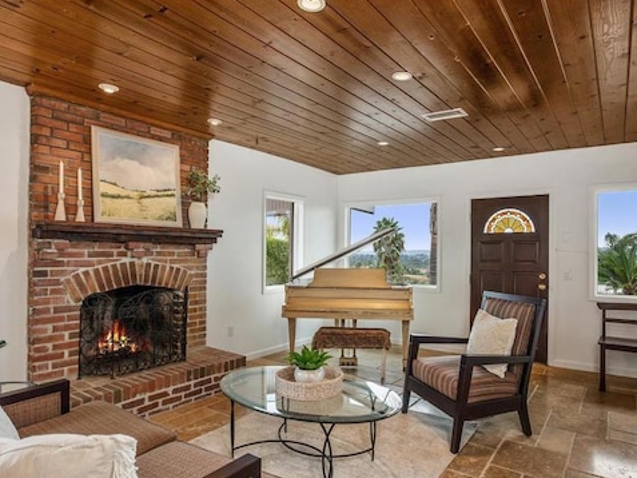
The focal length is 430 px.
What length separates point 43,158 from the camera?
352cm

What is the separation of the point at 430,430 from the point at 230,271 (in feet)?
9.37

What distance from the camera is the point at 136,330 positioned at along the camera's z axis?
413 cm

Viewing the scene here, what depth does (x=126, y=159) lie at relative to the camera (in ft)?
13.1

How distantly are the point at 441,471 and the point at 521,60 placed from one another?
2571mm

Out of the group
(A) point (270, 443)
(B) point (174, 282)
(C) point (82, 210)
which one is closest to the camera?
(A) point (270, 443)

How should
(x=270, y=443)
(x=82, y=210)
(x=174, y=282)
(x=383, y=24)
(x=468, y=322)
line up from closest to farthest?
(x=383, y=24)
(x=270, y=443)
(x=82, y=210)
(x=174, y=282)
(x=468, y=322)

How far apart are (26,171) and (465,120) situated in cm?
361

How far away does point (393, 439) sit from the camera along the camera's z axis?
117 inches

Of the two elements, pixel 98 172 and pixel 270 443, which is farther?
pixel 98 172

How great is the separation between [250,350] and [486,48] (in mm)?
4082

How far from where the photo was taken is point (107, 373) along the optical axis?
3785mm

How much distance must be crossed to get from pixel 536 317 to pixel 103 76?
3.47 meters

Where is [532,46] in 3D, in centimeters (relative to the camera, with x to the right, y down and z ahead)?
(123, -111, 247)

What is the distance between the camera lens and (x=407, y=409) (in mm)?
3499

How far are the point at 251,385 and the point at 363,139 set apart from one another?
9.31 ft

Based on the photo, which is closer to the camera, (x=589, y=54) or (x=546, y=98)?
(x=589, y=54)

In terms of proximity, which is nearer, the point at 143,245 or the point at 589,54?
the point at 589,54

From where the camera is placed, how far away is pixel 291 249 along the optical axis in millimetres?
6079

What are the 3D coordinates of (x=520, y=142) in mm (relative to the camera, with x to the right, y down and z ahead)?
(2174, -1040, 4573)

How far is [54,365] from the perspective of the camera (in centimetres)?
354

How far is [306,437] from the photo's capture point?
10.0 ft

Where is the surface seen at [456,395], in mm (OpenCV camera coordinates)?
(938, 1068, 2856)
